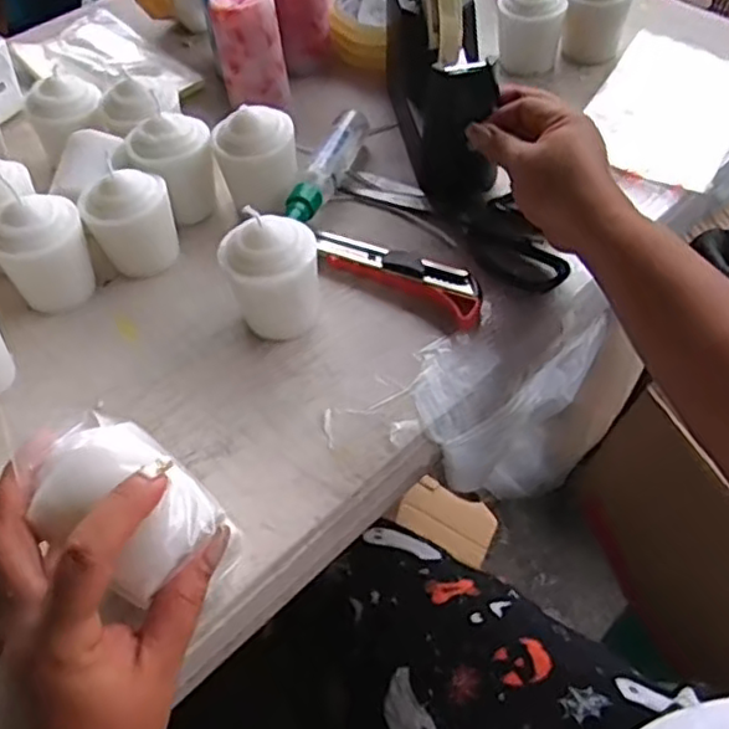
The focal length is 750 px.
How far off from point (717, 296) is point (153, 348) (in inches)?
13.26

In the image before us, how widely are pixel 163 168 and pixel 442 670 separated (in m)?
0.377

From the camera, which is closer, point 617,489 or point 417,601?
point 417,601

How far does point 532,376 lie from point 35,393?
31.6cm

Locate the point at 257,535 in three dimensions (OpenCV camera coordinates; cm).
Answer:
(-5.6, 9.0, 40.1)

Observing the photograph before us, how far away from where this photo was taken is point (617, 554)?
1.934 feet

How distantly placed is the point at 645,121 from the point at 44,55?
52.5cm

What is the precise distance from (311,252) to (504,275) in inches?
5.23

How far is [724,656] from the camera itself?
0.533 meters

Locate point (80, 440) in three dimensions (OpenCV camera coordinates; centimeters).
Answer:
(-11.5, 3.0, 30.7)

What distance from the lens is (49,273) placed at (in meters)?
0.479

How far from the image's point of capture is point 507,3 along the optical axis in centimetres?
61.1

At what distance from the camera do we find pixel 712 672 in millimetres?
543

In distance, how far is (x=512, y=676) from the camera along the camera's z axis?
0.465 m

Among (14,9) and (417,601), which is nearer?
(417,601)

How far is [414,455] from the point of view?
1.443 ft

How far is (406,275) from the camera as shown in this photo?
492 millimetres

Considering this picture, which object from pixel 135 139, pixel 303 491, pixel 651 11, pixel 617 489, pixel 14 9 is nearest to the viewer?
pixel 303 491

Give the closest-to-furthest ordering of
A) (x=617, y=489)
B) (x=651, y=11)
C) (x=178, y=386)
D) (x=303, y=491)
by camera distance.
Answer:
1. (x=303, y=491)
2. (x=178, y=386)
3. (x=617, y=489)
4. (x=651, y=11)

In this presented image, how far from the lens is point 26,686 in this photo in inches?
10.88

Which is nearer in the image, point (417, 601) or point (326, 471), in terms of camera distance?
point (326, 471)

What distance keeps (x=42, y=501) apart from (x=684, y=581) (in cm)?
44.7

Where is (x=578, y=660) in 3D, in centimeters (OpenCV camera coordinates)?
(13.4, 18.4, 47.7)
